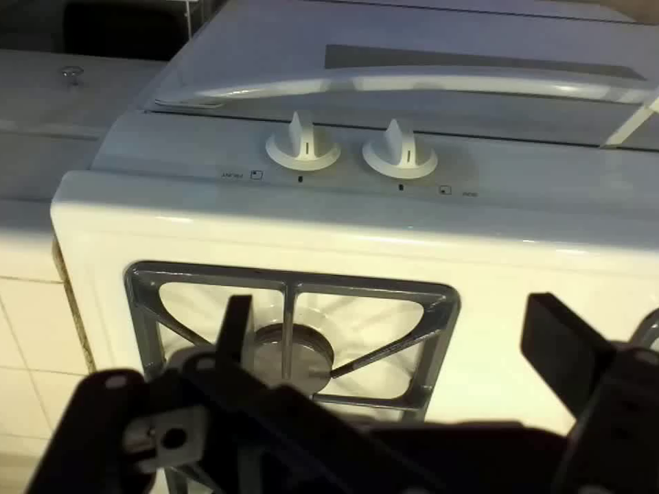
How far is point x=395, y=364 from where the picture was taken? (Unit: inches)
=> 18.1 in
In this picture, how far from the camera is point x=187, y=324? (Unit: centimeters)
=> 42.7 cm
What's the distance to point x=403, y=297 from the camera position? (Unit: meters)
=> 0.392 m
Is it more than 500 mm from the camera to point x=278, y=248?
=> no
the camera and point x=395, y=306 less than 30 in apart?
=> yes
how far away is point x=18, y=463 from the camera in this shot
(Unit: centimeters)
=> 58.0 cm
